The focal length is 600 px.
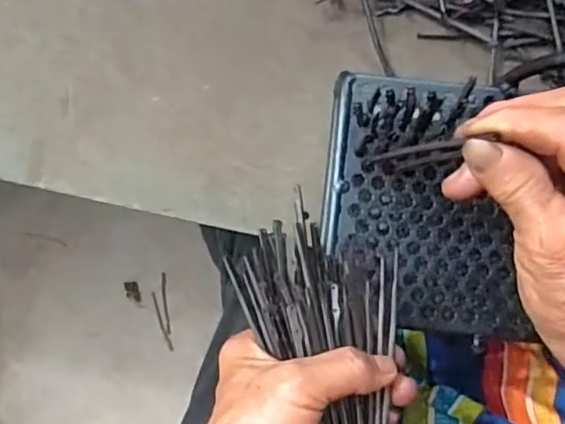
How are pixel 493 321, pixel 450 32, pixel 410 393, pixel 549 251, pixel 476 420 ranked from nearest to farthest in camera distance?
pixel 549 251
pixel 410 393
pixel 493 321
pixel 476 420
pixel 450 32

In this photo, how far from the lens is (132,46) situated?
439mm

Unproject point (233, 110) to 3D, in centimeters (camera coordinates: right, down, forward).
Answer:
(-3.6, -7.1, 43.3)

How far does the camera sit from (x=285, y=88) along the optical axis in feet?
1.430

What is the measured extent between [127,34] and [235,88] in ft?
0.284

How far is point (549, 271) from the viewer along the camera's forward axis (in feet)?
0.827

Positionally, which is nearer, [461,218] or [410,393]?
[410,393]

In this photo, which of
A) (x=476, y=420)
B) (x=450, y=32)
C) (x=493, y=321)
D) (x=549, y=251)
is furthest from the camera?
(x=450, y=32)

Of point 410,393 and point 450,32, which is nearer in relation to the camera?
point 410,393

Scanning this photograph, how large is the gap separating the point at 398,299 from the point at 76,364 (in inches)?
30.94

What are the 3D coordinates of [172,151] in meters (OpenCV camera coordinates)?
(-0.079, -0.043, 0.434)

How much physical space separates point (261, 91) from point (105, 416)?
74.5 centimetres

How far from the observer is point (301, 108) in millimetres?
436

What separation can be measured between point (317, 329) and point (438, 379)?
238 millimetres

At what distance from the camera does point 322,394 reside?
26.9 cm

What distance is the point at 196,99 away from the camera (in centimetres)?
43.6

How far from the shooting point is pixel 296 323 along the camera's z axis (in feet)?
0.958

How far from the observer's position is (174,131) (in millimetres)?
434

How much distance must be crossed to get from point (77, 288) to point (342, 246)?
0.737 m

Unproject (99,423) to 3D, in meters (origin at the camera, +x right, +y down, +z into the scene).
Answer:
(-0.311, 0.359, 0.976)

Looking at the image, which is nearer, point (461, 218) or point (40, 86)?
point (461, 218)

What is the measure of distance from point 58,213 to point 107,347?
23.4 cm

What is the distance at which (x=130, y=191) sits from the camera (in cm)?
43.3
